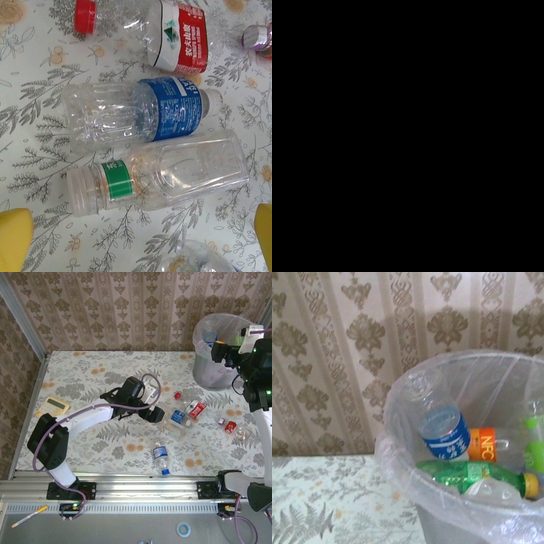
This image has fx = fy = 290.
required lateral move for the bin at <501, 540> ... right
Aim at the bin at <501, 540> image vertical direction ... down
